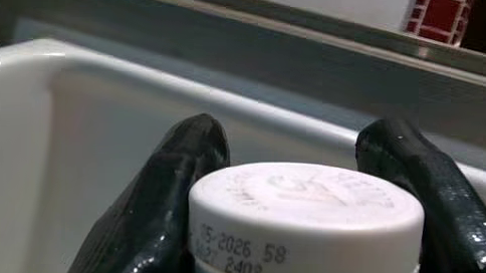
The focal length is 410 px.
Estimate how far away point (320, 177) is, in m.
0.071
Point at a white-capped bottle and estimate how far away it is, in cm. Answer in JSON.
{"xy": [305, 255], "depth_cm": 5.3}
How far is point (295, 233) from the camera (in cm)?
5.3
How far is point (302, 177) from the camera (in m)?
0.071
